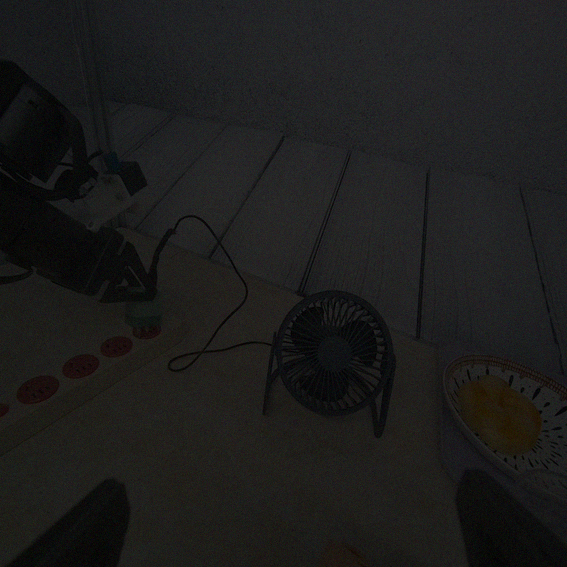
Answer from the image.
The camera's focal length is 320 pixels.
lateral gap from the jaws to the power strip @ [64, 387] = 23.3 centimetres to the left
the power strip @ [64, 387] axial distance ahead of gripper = 20.4 centimetres
